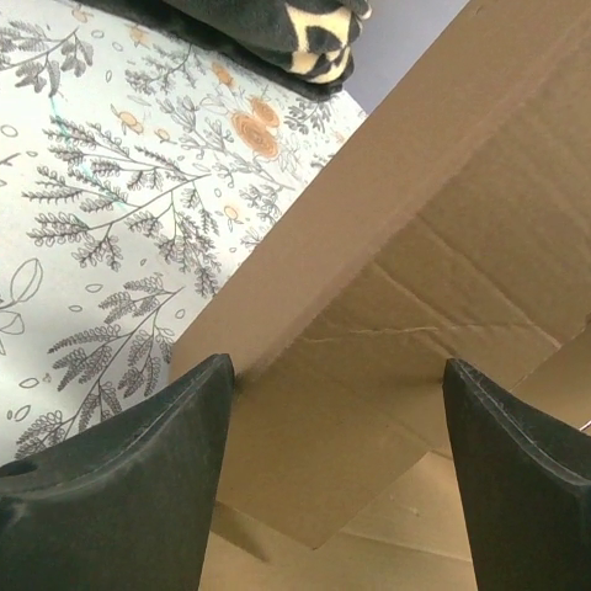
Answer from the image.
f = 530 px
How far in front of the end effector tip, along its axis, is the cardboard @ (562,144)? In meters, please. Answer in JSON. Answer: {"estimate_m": 0.025}
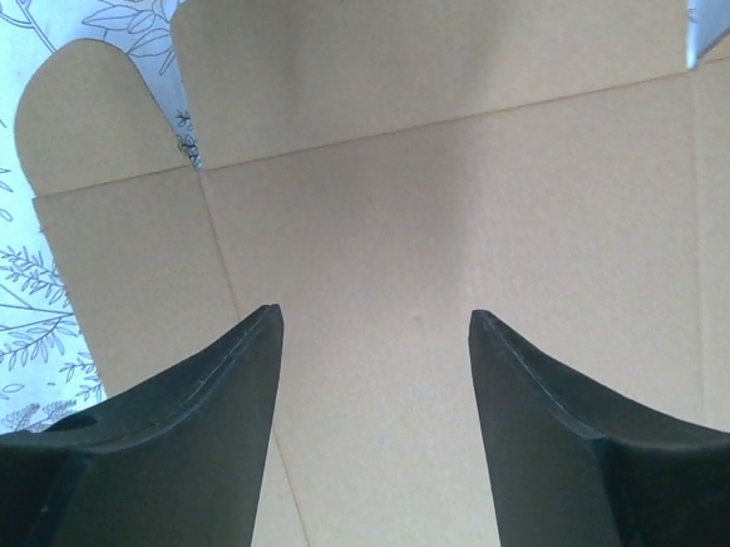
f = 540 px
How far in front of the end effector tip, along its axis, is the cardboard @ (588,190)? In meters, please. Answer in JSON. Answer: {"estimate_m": 0.066}
